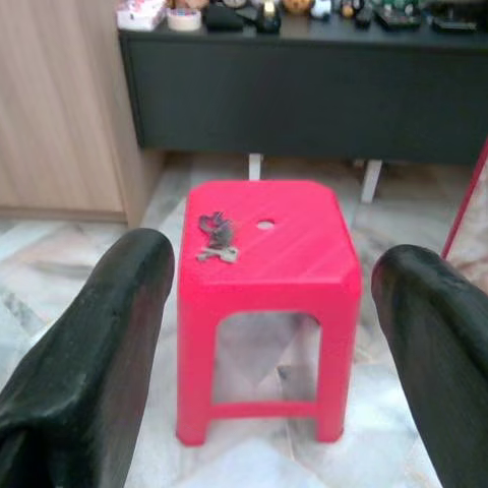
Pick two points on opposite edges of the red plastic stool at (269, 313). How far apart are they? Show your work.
Actual size ≈ 26.4 cm
Edge pixels: (178, 312), (357, 314)
Size in pixels = √((357 - 178)² + (314 - 312)²) = 179 px
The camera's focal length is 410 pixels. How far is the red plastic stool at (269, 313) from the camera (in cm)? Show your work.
Distance = focal length · actual size / size in pixels = 410 · 26.4 / 179 = 60.5 cm
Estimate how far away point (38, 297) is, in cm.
108.5
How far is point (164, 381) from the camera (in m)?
0.910
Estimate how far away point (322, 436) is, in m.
0.806
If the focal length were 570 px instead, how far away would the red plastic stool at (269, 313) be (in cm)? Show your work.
Distance = focal length · actual size / size in pixels = 570 · 26.4 / 179 = 84.1 cm
